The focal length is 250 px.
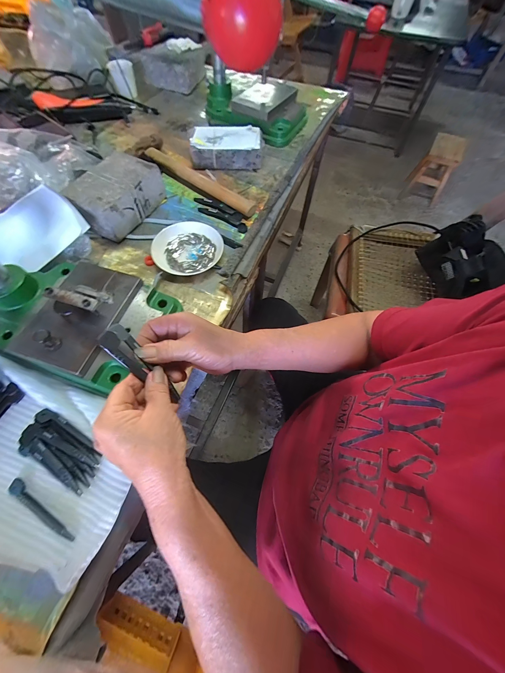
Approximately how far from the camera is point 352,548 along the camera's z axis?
0.184 m

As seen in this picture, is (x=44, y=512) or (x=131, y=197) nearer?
(x=44, y=512)

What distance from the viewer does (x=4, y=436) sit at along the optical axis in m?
0.297

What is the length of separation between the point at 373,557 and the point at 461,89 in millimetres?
2356

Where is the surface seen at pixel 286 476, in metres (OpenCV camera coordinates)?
(0.045, 0.182, 0.320)

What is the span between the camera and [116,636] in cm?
32.4

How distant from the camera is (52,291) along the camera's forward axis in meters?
0.304

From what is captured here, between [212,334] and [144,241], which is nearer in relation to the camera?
[212,334]

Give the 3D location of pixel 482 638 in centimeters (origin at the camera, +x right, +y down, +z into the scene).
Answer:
(10.6, 13.9, 11.4)

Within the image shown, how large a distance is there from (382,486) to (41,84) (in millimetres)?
1084

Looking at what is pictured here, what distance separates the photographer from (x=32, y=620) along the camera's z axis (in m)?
0.233

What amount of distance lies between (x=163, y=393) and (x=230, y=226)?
1.158ft

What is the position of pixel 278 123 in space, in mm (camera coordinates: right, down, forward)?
(59, -490, 568)

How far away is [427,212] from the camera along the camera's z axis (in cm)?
119.5

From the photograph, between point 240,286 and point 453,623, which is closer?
point 453,623

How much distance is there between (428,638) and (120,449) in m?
0.214

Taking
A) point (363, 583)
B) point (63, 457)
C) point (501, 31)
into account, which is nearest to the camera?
point (363, 583)

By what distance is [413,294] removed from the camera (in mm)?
620

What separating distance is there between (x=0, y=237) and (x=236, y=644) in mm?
545

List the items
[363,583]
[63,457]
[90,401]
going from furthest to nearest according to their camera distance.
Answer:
1. [90,401]
2. [63,457]
3. [363,583]

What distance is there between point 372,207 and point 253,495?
1.378m

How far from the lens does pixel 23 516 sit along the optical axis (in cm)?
26.3

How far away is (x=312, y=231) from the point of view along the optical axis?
1208 mm
